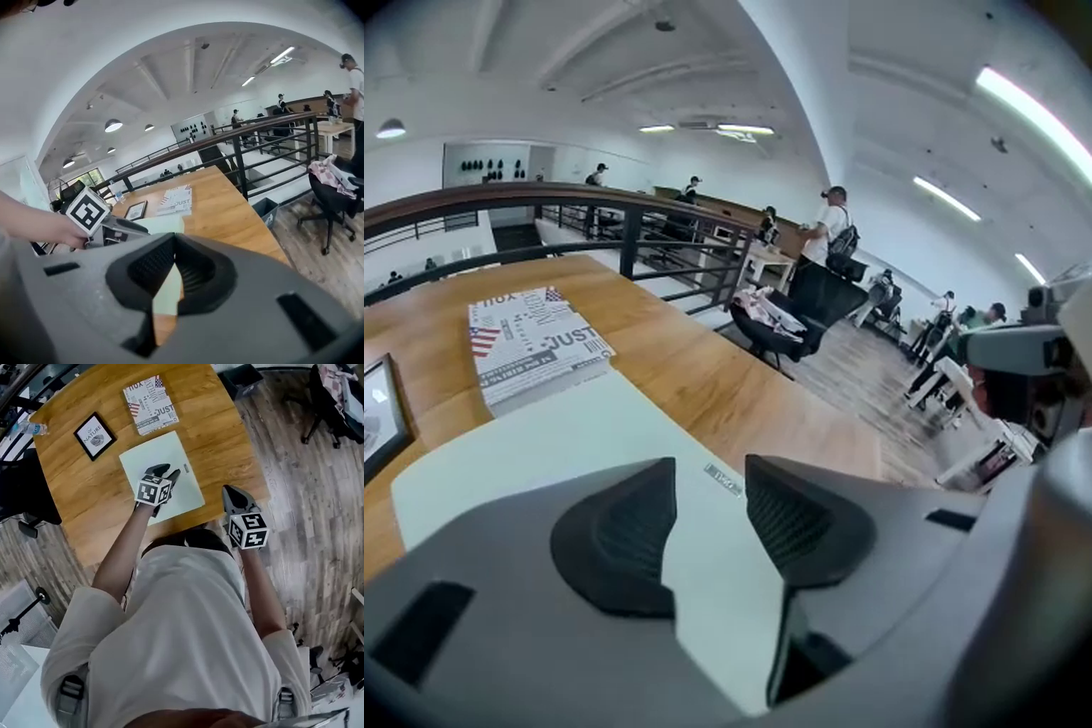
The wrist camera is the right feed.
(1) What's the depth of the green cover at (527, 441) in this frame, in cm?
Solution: I'd estimate 13.1 centimetres.
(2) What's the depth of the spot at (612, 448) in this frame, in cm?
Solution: I'd estimate 16.2 centimetres.
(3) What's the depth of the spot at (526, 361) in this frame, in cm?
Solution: I'd estimate 20.3 centimetres.
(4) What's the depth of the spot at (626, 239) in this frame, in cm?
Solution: I'd estimate 84.2 centimetres.
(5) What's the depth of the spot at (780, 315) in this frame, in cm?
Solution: I'd estimate 142.6 centimetres.
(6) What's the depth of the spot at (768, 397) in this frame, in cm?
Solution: I'd estimate 37.7 centimetres.
